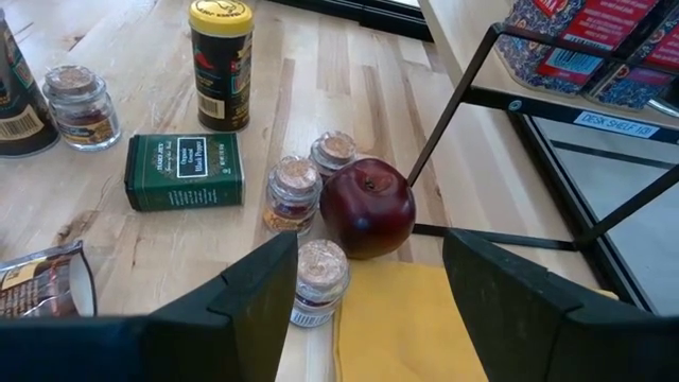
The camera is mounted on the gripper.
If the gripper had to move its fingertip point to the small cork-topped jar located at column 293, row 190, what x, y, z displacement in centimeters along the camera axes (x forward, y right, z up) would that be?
(12.6, -4.1, 1.7)
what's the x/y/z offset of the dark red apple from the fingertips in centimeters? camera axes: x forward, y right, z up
(11.9, 0.8, 1.4)
